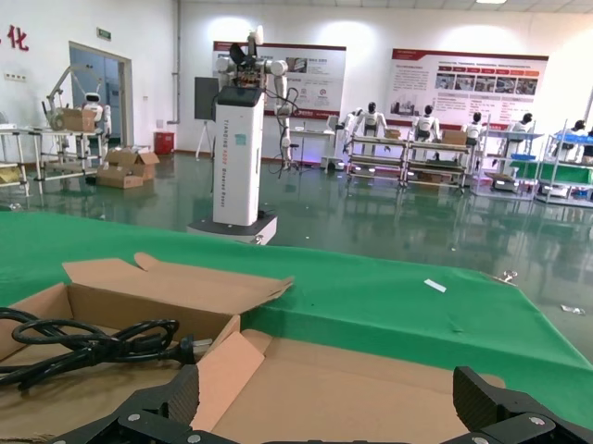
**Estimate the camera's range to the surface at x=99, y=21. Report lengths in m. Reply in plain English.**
About 5.3 metres from the camera.

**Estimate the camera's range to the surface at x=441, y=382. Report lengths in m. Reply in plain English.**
About 0.4 metres from the camera.

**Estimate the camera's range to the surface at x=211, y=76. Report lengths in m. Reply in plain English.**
About 6.6 metres from the camera.

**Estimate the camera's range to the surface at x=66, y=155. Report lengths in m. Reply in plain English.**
About 5.0 metres from the camera.

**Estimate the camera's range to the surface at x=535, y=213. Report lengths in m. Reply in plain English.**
About 4.8 metres from the camera.

